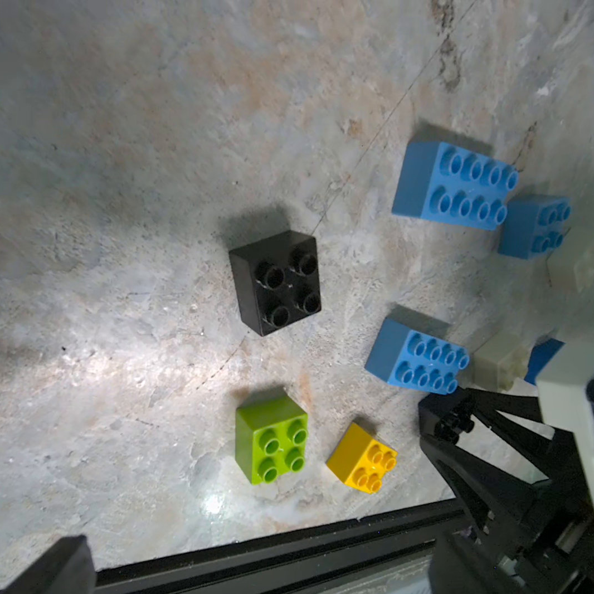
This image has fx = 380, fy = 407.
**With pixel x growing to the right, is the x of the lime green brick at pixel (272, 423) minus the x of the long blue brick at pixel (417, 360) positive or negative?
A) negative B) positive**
A

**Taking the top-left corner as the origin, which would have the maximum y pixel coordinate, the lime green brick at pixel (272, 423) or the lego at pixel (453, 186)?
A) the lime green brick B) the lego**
A

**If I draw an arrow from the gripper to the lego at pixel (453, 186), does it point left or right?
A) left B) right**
B

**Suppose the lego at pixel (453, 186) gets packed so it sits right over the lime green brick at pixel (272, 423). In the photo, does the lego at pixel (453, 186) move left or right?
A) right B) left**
B

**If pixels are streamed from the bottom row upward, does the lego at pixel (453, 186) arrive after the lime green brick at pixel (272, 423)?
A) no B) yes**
B

